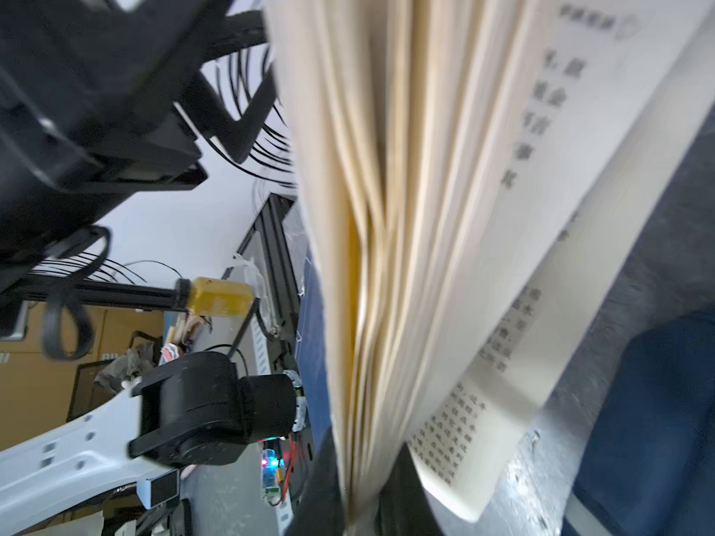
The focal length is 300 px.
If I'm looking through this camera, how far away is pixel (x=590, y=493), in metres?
0.127

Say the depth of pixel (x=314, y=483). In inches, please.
2.7

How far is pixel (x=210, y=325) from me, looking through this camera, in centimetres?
62.8

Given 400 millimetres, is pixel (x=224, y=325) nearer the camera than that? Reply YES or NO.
NO.

